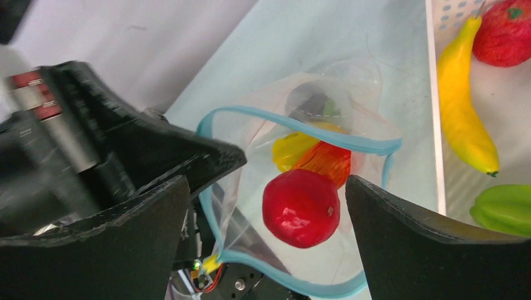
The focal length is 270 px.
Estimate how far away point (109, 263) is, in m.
0.08
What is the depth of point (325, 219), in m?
0.24
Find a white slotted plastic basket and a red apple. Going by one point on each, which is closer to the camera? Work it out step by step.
White slotted plastic basket: at (498, 84), depth ≈ 30.8 cm
Red apple: at (301, 199), depth ≈ 24.0 cm
Depths: 24.0 < 30.8
Closer to the camera: red apple
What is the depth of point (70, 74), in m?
0.14
